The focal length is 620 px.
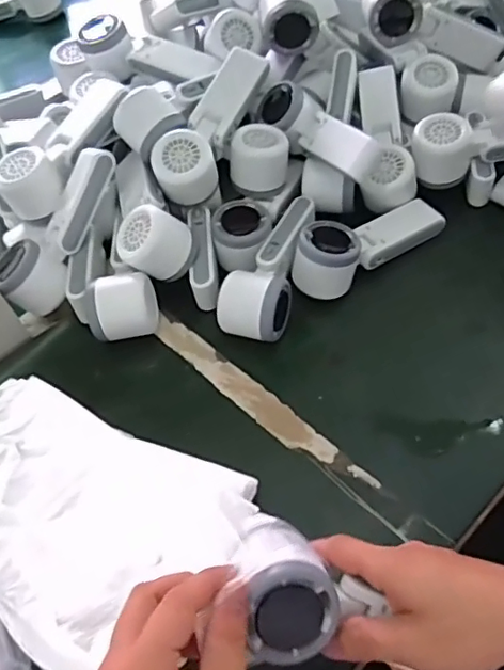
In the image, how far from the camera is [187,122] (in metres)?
0.613

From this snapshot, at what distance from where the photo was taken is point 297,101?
624 millimetres

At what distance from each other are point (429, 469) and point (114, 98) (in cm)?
46.6

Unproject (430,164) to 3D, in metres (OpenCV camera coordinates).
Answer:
(0.180, -0.171, 0.620)

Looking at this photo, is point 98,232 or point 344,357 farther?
point 98,232

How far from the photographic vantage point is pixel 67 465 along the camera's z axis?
0.465 m

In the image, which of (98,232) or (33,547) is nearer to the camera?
(33,547)

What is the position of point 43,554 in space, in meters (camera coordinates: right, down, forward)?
(-0.139, 0.146, 0.416)

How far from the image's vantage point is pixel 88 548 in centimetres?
41.9

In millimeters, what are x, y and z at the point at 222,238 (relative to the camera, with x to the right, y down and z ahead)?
(-27, -92, 598)

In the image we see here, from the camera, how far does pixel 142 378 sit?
56.9cm

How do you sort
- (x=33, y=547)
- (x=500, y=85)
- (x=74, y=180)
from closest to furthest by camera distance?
1. (x=33, y=547)
2. (x=500, y=85)
3. (x=74, y=180)

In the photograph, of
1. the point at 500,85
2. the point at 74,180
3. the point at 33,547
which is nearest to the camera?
the point at 33,547

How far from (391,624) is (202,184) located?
1.415 ft

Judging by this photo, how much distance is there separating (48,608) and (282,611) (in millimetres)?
165

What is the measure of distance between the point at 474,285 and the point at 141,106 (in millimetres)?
368

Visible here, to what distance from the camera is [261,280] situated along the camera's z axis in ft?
1.812

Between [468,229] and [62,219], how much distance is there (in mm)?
403

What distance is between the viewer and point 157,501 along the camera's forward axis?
1.450 feet

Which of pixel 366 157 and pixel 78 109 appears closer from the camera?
pixel 366 157

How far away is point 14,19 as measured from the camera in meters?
1.030

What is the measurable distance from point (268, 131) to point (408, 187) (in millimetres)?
150

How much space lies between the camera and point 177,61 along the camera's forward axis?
686 mm
